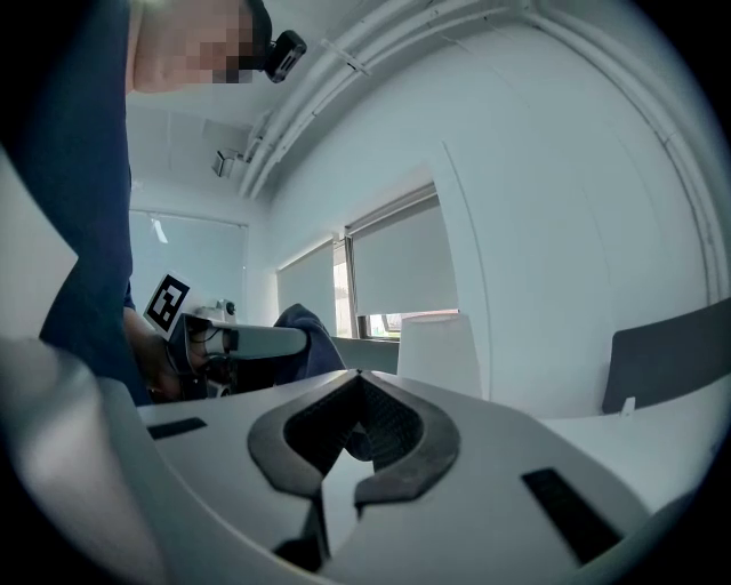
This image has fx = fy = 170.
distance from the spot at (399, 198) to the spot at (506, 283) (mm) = 737
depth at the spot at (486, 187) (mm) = 501
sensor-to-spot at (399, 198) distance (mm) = 926
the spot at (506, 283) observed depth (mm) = 476
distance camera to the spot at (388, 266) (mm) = 1005
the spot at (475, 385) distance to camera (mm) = 235
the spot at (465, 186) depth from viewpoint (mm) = 551
